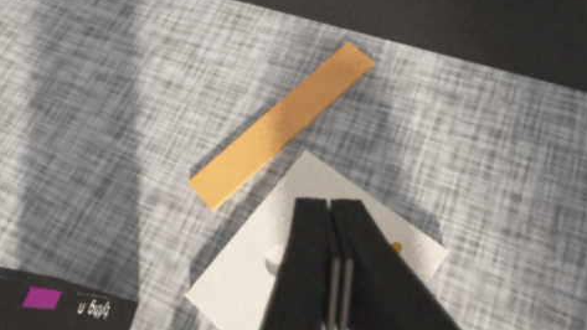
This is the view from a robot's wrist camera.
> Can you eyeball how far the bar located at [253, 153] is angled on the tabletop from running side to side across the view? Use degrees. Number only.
43
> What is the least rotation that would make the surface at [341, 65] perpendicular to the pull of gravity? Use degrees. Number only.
0
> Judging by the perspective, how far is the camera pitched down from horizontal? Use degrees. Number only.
69
